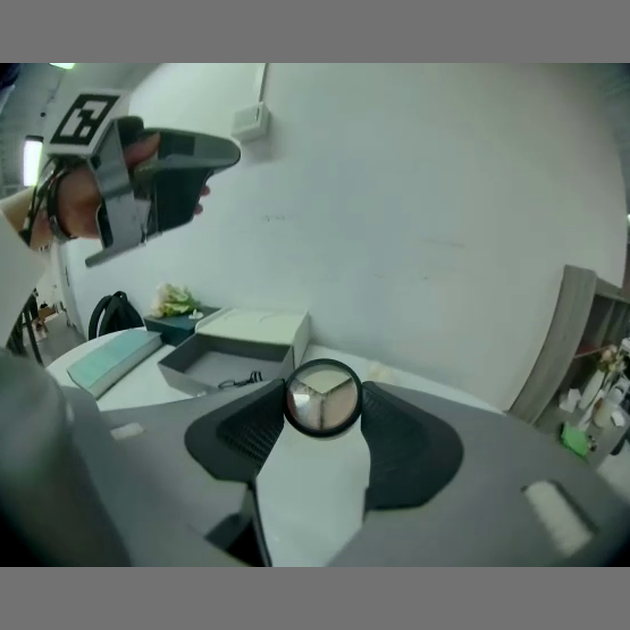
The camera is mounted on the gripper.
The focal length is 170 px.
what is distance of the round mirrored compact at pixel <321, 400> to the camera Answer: 0.108m
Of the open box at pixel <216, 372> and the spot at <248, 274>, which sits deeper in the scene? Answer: The spot at <248, 274>
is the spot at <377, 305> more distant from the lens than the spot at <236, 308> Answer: No
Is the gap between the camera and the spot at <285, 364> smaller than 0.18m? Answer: No
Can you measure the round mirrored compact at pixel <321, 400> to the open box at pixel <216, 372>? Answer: 0.312m
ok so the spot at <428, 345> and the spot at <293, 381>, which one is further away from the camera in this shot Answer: The spot at <428, 345>
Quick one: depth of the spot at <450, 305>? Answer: 0.359m
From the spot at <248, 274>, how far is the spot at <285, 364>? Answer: 0.273m
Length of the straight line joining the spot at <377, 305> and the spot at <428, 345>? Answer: 0.185m
